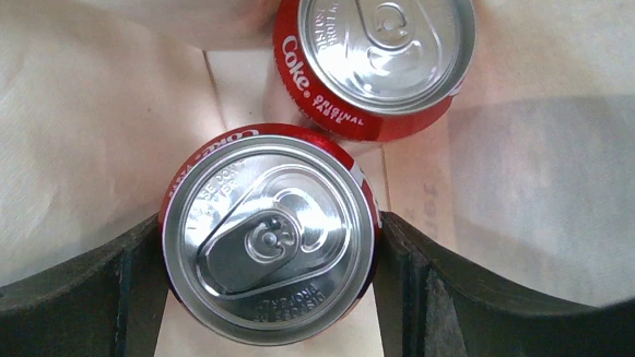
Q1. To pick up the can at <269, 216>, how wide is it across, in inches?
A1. 2.3 in

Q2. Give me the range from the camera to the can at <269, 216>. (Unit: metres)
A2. 0.110 m

